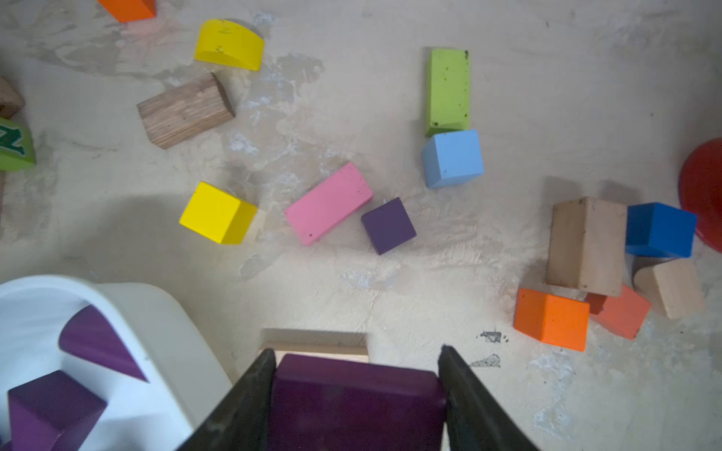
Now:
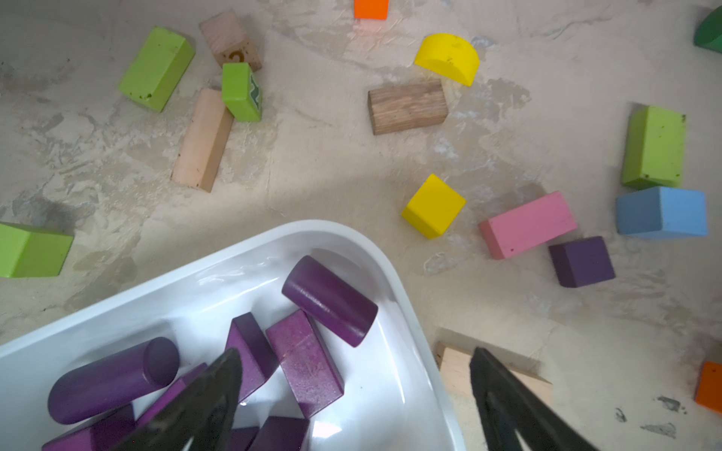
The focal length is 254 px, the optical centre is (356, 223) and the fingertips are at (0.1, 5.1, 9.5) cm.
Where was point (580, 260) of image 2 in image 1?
[381, 227]
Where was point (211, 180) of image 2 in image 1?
out of view
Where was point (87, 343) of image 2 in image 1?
out of view
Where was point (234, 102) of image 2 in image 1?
out of view
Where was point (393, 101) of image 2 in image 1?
[165, 109]
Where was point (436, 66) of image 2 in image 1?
[213, 57]
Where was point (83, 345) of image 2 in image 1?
out of view
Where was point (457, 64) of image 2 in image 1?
[229, 51]
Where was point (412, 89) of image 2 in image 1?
[183, 91]
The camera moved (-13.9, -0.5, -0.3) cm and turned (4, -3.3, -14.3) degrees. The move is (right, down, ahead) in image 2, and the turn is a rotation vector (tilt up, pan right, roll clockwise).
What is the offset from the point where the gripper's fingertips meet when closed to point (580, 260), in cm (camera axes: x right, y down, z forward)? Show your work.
Match in image 1: (381, 227)
Lens distortion: small
Without the rotation = (381, 227) rotated by (-4, 3.3, 14.3) degrees = (392, 253)
Shift in x = 392 - 580 = -188 px
Pixels from centre = 392 - 356 = 36 px
Depth = (focal length × move right - pixels from centre × move ahead) / shift = (254 × (-13.9) - 36 × (-0.3)) / (-188) = (-3530.6 - (-10.8)) / (-188) = -3519.8 / (-188) = 18.7 cm
Right of the camera = (x - centre x) × depth / focal length = (580 - 356) × 18.7 / 254 = 16.5 cm
Down from the camera = (y - centre y) × depth / focal length = (260 - 223) × 18.7 / 254 = 2.7 cm
From the fingertips = (right, down, depth) - fingertips = (16.5, 2.7, 18.7) - (0.1, 5.1, 9.5) = (16.4, -2.4, 9.2) cm
Between the fingers? no
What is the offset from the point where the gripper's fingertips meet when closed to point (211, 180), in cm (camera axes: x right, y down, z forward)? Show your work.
Match in image 1: out of view, so can't triangulate
Estimated depth ≈ 20.7 cm
Right of the camera ≈ -11.8 cm
Down from the camera ≈ -3.3 cm
From the fingertips = (right, down, depth) - fingertips = (-11.8, -3.3, 20.7) - (0.1, 5.1, 9.5) = (-11.9, -8.4, 11.2) cm
Between the fingers? no
